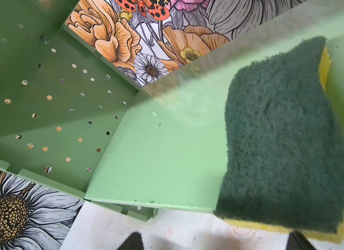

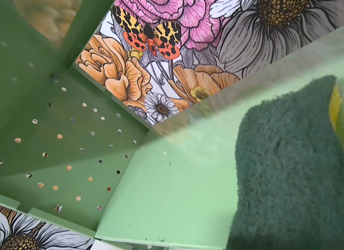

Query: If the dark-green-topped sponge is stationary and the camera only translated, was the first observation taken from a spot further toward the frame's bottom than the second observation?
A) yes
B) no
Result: A
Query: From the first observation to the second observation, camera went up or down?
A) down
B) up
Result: B
